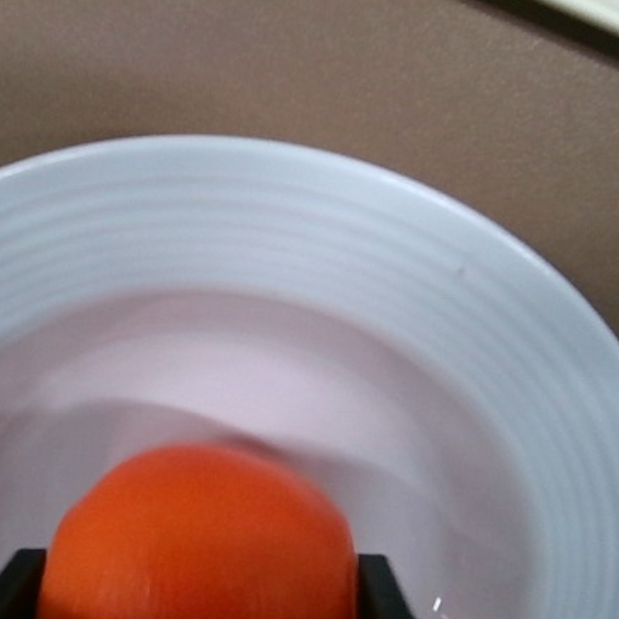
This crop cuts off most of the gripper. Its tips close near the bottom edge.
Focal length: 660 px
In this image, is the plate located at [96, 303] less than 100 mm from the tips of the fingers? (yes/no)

Yes

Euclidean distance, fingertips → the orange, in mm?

Approx. 46 mm

